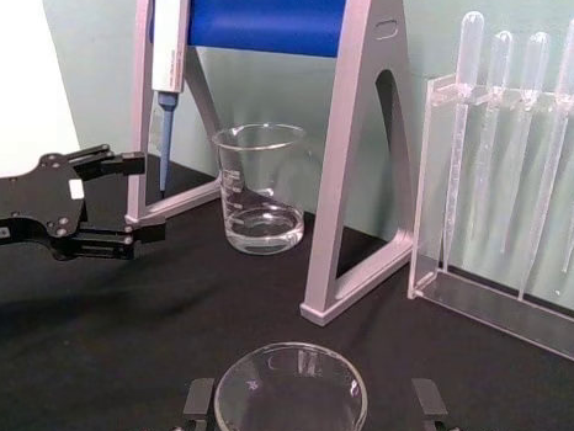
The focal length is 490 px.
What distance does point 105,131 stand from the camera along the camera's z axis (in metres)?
0.94

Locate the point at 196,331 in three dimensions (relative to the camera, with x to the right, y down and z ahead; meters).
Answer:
(-0.074, 0.095, 0.392)

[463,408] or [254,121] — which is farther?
[254,121]

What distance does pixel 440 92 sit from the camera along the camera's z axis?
34.9 cm

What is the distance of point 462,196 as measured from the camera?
432mm

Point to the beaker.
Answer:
(258, 185)

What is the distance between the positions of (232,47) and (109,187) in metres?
0.34

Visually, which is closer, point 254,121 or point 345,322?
point 345,322

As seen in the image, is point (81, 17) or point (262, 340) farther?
point (81, 17)

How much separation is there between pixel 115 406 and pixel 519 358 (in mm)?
289

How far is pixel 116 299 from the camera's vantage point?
0.44 meters

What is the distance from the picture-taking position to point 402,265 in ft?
1.53

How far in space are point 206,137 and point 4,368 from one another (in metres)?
0.42

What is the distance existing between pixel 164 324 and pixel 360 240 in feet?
0.75

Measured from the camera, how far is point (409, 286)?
1.378 feet

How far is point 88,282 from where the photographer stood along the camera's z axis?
466 mm

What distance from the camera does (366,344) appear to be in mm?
372

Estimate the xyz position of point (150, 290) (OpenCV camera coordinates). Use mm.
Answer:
(-127, 70, 451)
